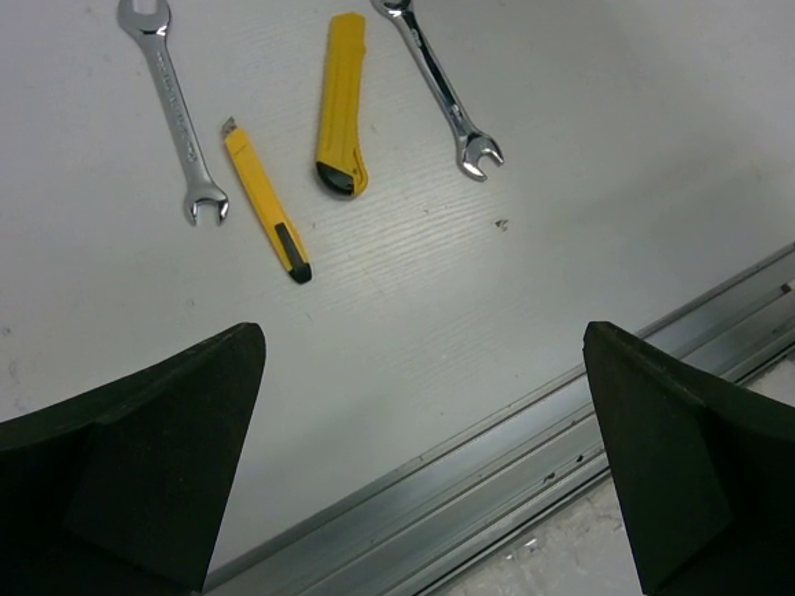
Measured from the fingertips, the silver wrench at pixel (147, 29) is 290 mm away.
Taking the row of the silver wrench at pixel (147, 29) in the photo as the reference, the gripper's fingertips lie below it.
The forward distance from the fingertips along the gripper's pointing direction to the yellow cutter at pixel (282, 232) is 140 mm.
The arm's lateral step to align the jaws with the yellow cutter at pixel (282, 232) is 90 mm left.
